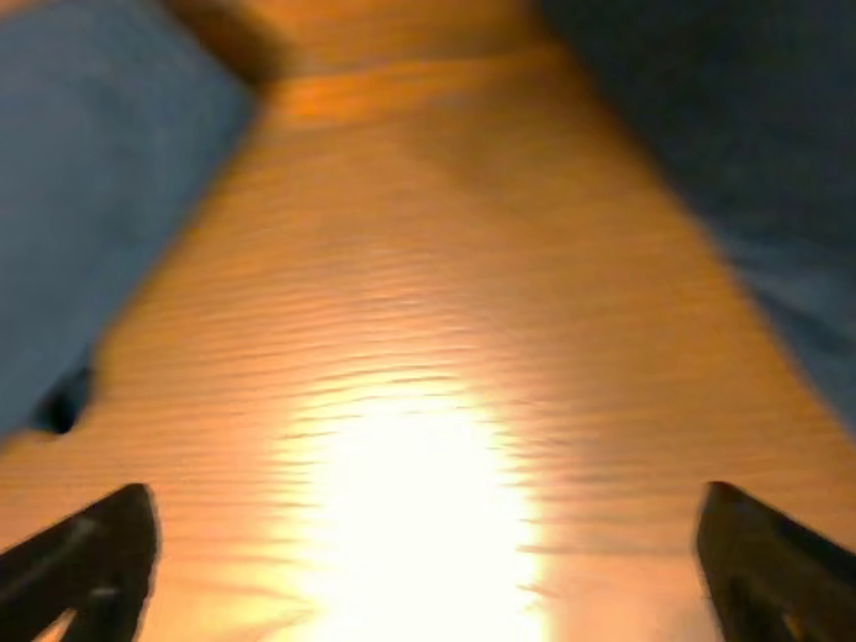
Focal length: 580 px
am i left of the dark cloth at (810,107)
yes
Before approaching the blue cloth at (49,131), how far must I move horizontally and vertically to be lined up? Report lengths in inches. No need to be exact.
6 to the left, 2 up
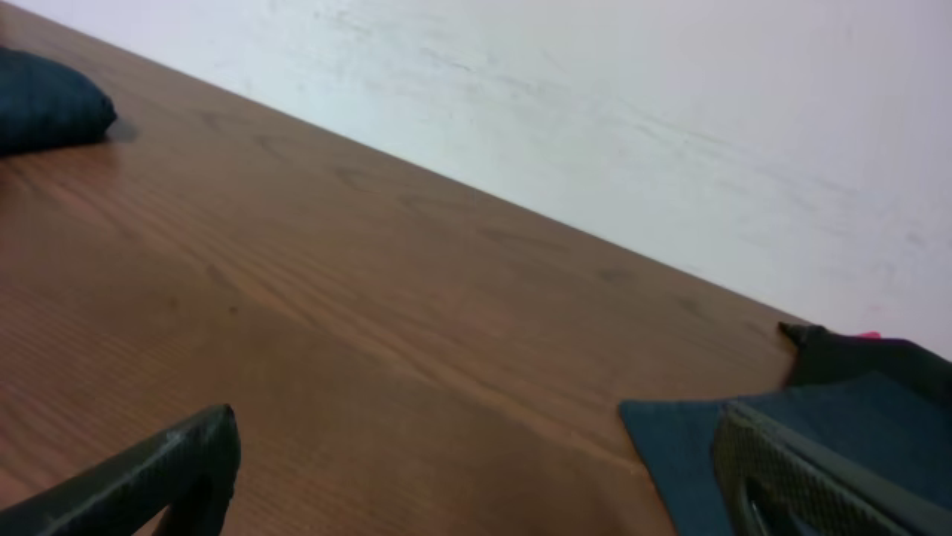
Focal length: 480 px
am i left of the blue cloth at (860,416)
yes
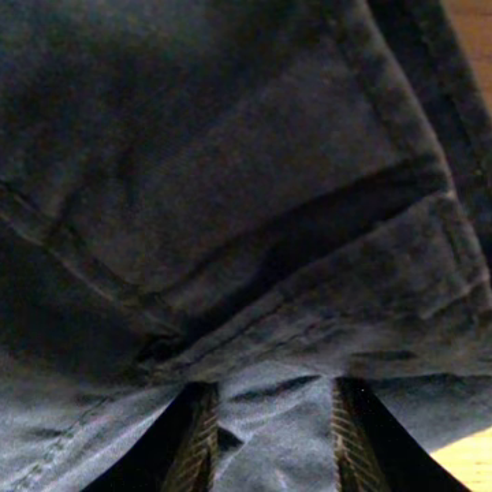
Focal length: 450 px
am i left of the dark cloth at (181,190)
no
